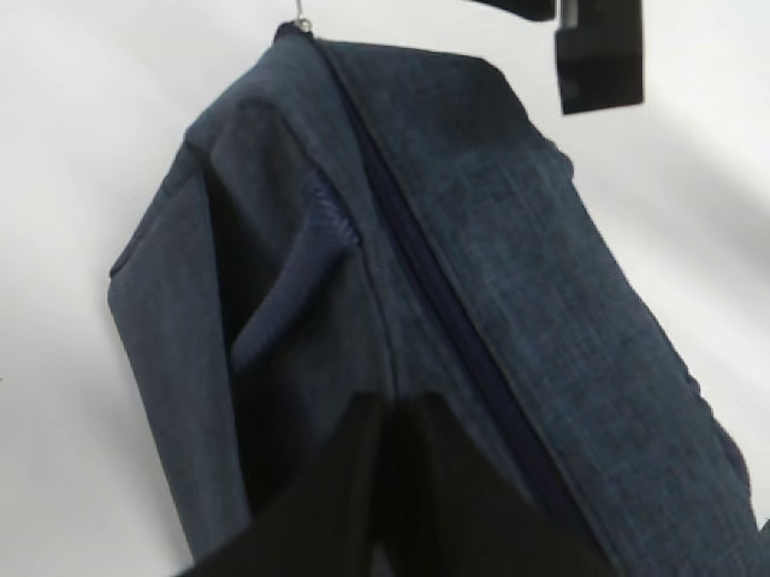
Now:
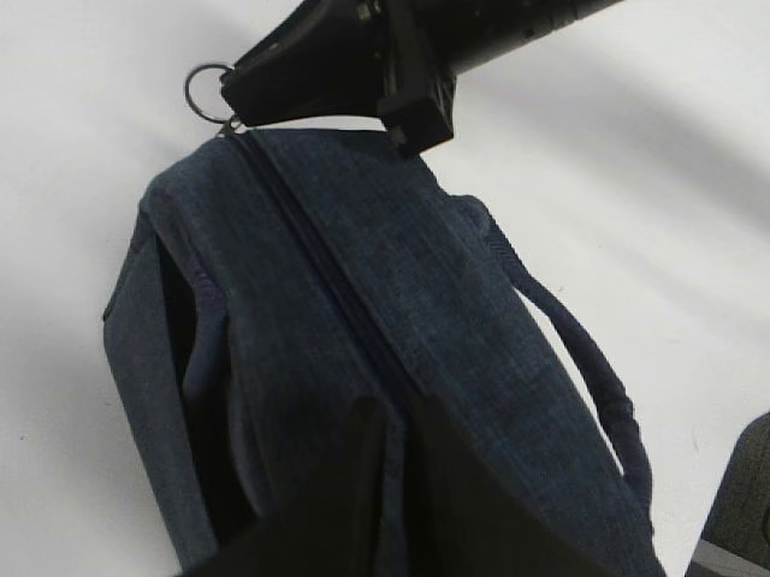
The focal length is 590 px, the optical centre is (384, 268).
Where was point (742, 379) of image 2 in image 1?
[766, 447]
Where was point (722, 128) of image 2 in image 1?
[765, 188]
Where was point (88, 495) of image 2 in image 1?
[31, 441]
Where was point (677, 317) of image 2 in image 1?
[703, 369]
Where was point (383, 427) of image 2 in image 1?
on the gripper
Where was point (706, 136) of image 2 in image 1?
[749, 193]
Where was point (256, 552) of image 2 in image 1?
on the gripper
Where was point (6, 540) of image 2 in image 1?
out of view
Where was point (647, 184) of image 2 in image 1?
[684, 228]
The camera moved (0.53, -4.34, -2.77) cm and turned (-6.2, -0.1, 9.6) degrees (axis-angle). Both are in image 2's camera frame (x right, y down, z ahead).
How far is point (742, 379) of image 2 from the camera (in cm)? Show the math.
In image 1: (766, 447)
Lens distortion: small
Corrected for the turn = (766, 447) rotated by (6.2, 0.1, -9.6) degrees = (778, 315)
Disparity in y = 315 - 379 = -64 px
Pixels from centre = 315 - 268 = 47 px
Depth = (focal length * move down - pixels from centre * move ahead) / disparity = (590 * (-4.34) - 47 * (-2.77)) / (-64) = (-2560.6 - (-130.19)) / (-64) = -2430.41 / (-64) = 38.0 cm
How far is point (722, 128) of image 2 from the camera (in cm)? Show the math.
In image 1: (765, 188)
Lens distortion: small
Corrected for the turn = (765, 188) rotated by (6.2, 0.1, -9.6) degrees = (752, 57)
Disparity in y = 57 - 128 = -71 px
Pixels from centre = 57 - 268 = -211 px
Depth = (focal length * move down - pixels from centre * move ahead) / disparity = (590 * (-4.34) - (-211) * (-2.77)) / (-71) = (-2560.6 - 584.47) / (-71) = -3145.07 / (-71) = 44.3 cm
